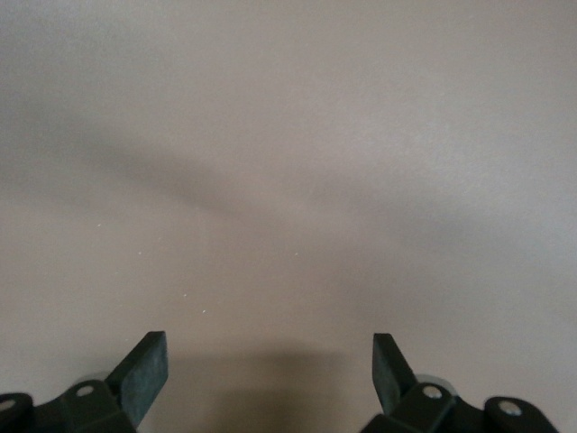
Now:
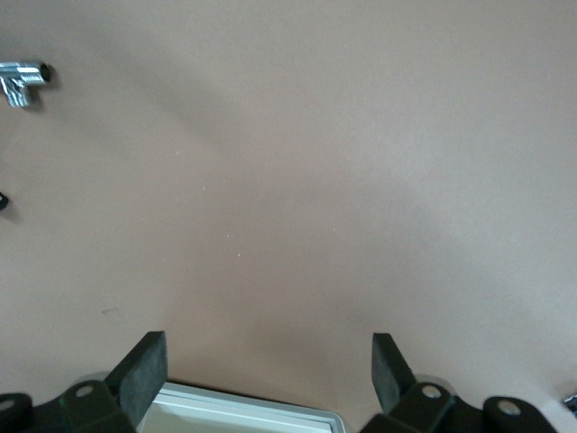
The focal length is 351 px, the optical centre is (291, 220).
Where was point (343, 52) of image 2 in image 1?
[232, 63]
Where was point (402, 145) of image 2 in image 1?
[335, 140]
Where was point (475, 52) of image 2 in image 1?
[377, 15]
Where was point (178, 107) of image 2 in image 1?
[80, 177]
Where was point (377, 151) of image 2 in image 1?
[309, 155]
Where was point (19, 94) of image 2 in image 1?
out of view
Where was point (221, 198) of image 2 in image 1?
[161, 256]
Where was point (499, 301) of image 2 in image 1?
[511, 274]
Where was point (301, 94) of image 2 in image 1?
[204, 121]
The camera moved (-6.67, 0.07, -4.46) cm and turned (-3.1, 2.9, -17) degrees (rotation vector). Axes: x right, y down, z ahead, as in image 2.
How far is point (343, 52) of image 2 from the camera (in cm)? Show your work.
Same point in image 1: (232, 63)
Lens distortion: small
Without the rotation = (232, 63) rotated by (3.1, -2.9, 17) degrees = (265, 25)
Parallax in x = 265 - 343 = -78 px
Pixels from centre = 265 - 291 = -26 px
Depth = (focal length * move right - pixels from centre * move ahead) / parallax = (351 * (-6.67) - (-26) * (-4.46)) / (-78) = (-2341.17 - 115.96) / (-78) = -2457.13 / (-78) = 31.5 cm
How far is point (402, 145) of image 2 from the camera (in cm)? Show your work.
Same point in image 1: (335, 140)
Lens distortion: small
Without the rotation = (335, 140) rotated by (3.1, -2.9, 17) degrees = (342, 135)
Parallax in x = 342 - 402 = -60 px
Pixels from centre = 342 - 291 = 51 px
Depth = (focal length * move right - pixels from centre * move ahead) / parallax = (351 * (-6.67) - 51 * (-4.46)) / (-60) = (-2341.17 - (-227.46)) / (-60) = -2113.71 / (-60) = 35.2 cm
